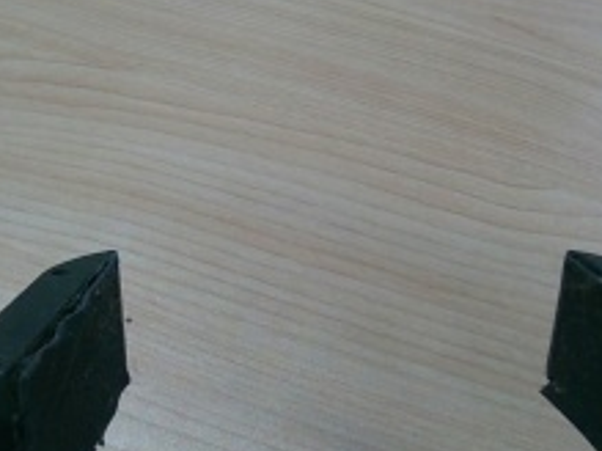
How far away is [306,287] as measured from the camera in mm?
165

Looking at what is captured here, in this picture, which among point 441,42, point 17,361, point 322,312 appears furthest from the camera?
point 441,42

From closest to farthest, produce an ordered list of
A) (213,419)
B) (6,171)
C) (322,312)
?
1. (213,419)
2. (322,312)
3. (6,171)

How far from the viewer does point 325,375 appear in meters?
0.15

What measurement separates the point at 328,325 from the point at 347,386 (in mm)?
18

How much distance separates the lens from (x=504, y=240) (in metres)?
0.18

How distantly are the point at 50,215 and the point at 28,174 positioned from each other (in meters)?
0.02

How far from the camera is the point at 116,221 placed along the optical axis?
0.18 metres

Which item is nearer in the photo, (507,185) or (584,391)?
(584,391)

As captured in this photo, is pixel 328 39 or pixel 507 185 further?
pixel 328 39

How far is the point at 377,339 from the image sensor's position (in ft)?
0.51

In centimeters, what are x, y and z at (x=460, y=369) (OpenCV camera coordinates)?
(4.0, 3.6, 15.0)

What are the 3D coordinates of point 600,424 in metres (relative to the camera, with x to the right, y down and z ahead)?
(0.044, 0.029, 0.087)

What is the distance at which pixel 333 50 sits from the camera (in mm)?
239

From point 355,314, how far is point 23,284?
92 millimetres

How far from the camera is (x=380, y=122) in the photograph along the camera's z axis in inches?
8.33

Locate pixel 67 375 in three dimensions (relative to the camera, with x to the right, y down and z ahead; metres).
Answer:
(-0.030, 0.019, 0.075)

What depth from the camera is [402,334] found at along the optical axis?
15.6cm

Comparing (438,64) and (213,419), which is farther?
(438,64)

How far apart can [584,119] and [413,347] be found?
11.7 cm

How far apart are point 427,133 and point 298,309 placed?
8.5cm

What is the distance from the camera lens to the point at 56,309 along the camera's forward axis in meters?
0.08

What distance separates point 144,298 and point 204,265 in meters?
0.02
